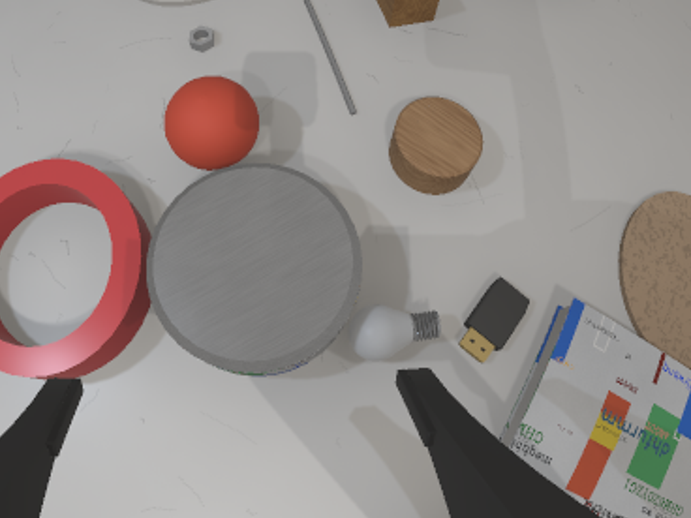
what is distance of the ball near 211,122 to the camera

~20.3 cm.

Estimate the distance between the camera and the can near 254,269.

~19.3 cm.

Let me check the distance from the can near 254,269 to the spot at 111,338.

~6.7 cm.

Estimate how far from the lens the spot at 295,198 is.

~20.2 cm.

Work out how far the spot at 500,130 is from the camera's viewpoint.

~25.8 cm.

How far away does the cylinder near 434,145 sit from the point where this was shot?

~22.7 cm.

